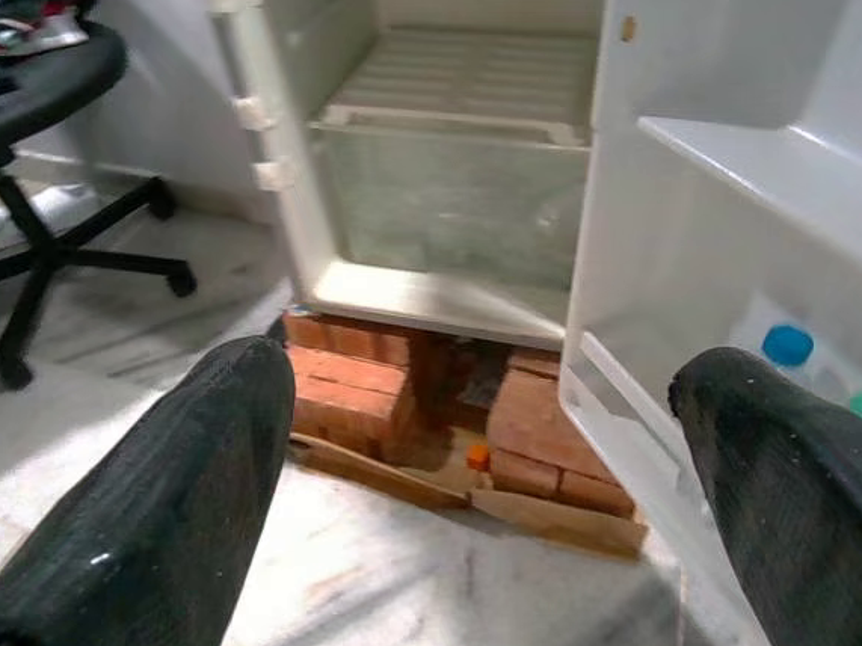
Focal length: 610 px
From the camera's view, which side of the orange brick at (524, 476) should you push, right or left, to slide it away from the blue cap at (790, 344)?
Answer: Right.
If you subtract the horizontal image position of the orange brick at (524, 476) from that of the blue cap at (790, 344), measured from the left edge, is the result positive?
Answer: Yes.
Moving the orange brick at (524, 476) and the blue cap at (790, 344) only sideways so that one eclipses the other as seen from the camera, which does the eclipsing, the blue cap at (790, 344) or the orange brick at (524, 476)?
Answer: The blue cap.
